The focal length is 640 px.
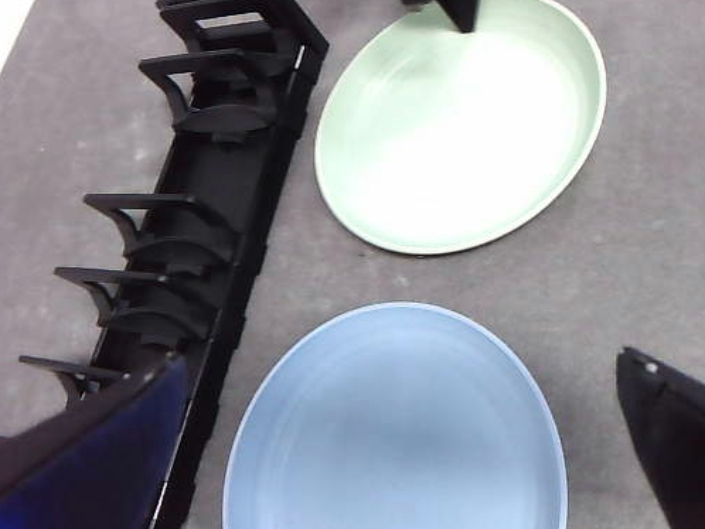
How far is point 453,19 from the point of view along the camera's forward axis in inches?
17.93

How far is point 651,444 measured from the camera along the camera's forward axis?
115 millimetres

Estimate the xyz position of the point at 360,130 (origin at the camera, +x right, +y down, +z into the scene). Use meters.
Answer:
(0.006, -0.100, 0.476)

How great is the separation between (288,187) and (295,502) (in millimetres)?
225

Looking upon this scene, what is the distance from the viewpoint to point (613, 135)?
0.38 meters

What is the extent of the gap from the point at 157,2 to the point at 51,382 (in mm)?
317

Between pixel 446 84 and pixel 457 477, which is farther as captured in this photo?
pixel 446 84

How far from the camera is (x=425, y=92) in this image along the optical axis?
46.1cm

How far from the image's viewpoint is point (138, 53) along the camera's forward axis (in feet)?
2.15

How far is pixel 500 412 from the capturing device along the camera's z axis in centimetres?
34.6

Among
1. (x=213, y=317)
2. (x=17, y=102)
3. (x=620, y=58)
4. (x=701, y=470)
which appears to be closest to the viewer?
(x=701, y=470)

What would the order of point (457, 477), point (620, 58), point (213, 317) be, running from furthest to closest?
point (213, 317) → point (620, 58) → point (457, 477)

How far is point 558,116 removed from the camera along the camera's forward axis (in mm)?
402

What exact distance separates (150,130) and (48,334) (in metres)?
0.20

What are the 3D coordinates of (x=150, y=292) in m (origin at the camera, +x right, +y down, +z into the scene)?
(-0.146, 0.020, 0.483)

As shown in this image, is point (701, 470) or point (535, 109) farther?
point (535, 109)

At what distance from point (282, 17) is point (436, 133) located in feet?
0.51

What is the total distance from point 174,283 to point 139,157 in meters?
0.22

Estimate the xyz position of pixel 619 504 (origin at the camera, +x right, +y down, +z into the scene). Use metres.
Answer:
(0.130, 0.117, 0.311)

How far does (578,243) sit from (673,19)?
16.1cm

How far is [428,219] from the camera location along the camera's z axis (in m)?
0.42

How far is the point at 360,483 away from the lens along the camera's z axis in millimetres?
379

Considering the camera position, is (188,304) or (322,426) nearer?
(322,426)
